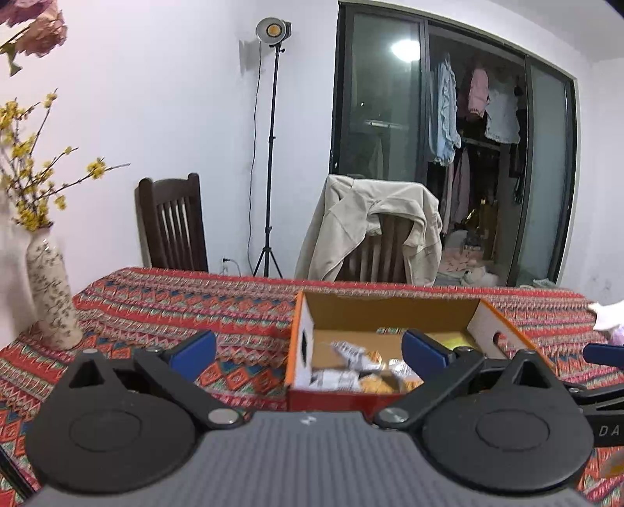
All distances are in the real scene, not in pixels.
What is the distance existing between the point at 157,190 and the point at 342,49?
1676mm

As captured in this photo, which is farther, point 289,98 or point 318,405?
point 289,98

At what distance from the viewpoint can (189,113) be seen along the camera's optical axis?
96.1 centimetres

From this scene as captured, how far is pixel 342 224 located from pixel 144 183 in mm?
757

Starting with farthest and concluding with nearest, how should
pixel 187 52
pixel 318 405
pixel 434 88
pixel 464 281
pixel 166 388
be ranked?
pixel 464 281
pixel 434 88
pixel 187 52
pixel 318 405
pixel 166 388

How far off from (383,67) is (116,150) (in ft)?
6.254

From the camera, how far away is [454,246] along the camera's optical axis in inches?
138.96

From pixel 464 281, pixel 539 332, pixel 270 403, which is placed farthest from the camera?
pixel 464 281

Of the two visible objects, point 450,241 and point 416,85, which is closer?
point 416,85

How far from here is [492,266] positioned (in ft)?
10.218

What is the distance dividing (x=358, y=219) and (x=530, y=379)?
3.684 ft

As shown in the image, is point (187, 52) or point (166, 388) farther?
point (187, 52)

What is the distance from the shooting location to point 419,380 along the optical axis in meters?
0.332

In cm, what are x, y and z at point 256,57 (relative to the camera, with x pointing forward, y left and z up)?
(148.9, 33.2, 127.3)

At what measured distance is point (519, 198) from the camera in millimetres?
2774

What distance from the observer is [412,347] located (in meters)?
0.122

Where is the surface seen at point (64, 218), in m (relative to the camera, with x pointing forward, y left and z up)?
(0.442, 0.506, 0.086)

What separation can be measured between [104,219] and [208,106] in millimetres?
793

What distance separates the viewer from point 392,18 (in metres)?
1.557

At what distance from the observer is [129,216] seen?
27.25 inches

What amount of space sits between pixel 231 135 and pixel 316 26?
40.99 inches

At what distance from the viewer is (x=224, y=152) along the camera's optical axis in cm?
137.0

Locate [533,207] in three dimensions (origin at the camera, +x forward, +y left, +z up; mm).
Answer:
(1957, -1957, 457)
